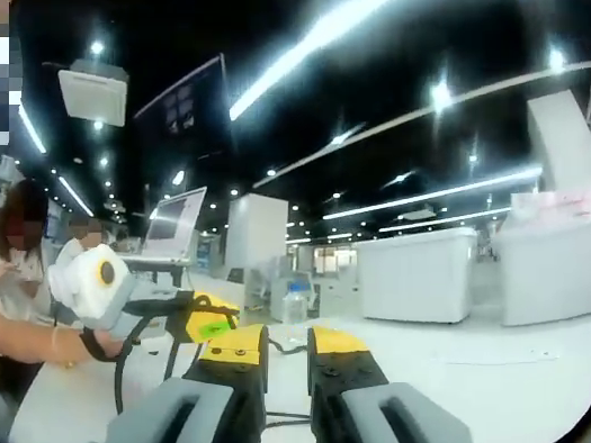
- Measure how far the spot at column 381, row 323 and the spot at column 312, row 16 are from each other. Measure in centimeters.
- 227.5 centimeters
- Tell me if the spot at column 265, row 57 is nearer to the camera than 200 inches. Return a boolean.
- true
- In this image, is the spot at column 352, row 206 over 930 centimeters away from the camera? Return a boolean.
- false
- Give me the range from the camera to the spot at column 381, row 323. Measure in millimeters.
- 685 millimeters
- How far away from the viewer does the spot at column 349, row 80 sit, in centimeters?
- 230.4 centimeters
